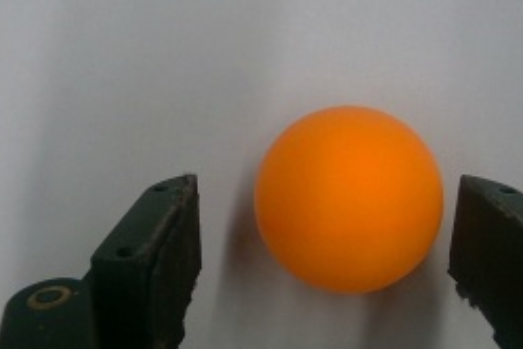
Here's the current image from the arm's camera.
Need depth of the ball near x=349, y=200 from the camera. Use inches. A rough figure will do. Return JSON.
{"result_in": 3}

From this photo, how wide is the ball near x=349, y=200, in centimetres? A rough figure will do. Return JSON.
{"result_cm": 4}

